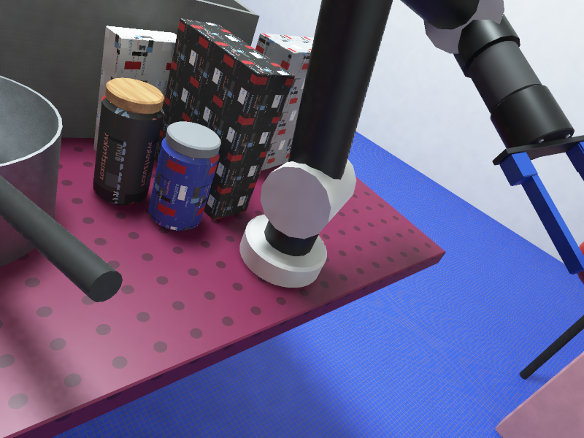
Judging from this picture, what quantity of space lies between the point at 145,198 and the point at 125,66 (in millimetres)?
166

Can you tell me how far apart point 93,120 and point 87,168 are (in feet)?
0.296

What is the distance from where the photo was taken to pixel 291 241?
19.56 inches

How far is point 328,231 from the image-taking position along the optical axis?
646mm

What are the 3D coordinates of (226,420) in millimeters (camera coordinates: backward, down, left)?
(-1007, 486, 157)

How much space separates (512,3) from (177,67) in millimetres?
2364

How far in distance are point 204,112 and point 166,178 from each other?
4.24 inches

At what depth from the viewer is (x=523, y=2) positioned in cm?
221.7

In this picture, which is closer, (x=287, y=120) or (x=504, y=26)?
(x=504, y=26)

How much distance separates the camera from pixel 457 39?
1.569 ft

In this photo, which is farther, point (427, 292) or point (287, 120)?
point (427, 292)

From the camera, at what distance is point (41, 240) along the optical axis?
273mm

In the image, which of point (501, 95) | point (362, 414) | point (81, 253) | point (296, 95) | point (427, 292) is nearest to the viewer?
point (81, 253)

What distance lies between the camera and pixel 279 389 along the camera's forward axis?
3.691 ft

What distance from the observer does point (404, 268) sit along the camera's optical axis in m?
0.639

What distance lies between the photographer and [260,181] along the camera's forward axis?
2.279ft

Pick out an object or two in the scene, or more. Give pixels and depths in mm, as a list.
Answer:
- box (226, 105): 500 mm
- jar (184, 175): 472 mm

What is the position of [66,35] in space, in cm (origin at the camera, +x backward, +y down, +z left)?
(-51.8, -22.7, 28.0)
